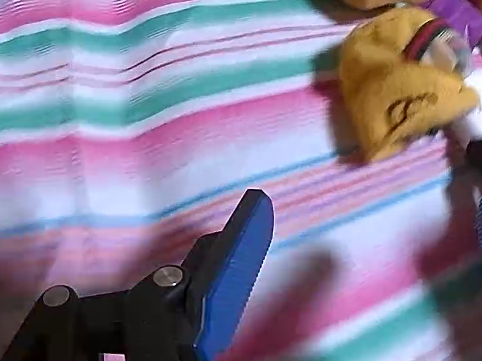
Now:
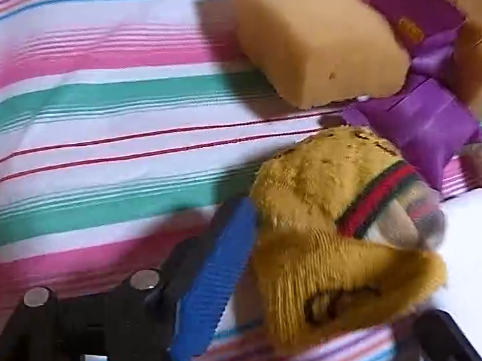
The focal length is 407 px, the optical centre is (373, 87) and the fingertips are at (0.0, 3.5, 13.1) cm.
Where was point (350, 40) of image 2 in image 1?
out of view
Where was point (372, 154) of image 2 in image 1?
[419, 13]
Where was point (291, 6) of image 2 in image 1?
out of view
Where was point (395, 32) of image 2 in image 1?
out of view
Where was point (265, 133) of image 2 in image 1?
[341, 30]
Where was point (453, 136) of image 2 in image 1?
[473, 25]
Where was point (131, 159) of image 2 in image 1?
[251, 48]
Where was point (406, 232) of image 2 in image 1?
[448, 59]
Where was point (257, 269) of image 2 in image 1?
[348, 104]
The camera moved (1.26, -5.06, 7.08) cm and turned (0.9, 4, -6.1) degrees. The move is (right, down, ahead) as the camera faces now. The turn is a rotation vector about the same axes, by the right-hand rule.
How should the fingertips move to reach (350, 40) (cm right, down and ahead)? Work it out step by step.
Same point in image 1: out of view, so can't triangulate
Depth by eye ≈ 15.5 cm
Right of the camera = (x − centre x) × depth / focal length = (350 − 373) × 15.5 / 407 = -0.9 cm
Down from the camera = (y − centre y) × depth / focal length = (40 − 87) × 15.5 / 407 = -1.8 cm
From the fingertips = (right, down, depth) − fingertips = (-0.9, -1.8, 15.5) − (0.0, 3.5, 13.1) = (-0.9, -5.3, 2.4) cm
Between the fingers? no
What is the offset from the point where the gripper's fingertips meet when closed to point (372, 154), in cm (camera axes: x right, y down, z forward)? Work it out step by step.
Same point in image 1: (419, 13)
Lens distortion: small
Corrected for the turn = (419, 13) rotated by (-0.9, -4, 6.1) degrees = (398, 24)
Parallax in y = 24 − 154 = -130 px
Pixels from centre = 24 − 87 = -63 px
Depth = (focal length × move down − pixels from centre × move ahead) / parallax = (407 × (-5.06) − (-63) × 7.08) / (-130) = (-2059.42 − (-446.04)) / (-130) = -1613.38 / (-130) = 12.4 cm
Right of the camera = (x − centre x) × depth / focal length = (372 − 373) × 12.4 / 407 = 0.0 cm
Down from the camera = (y − centre y) × depth / focal length = (154 − 87) × 12.4 / 407 = 2.0 cm
From the fingertips = (right, down, depth) − fingertips = (0.0, 2.0, 12.4) − (0.0, 3.5, 13.1) = (0.0, -1.5, -0.7) cm
Between the fingers? maybe
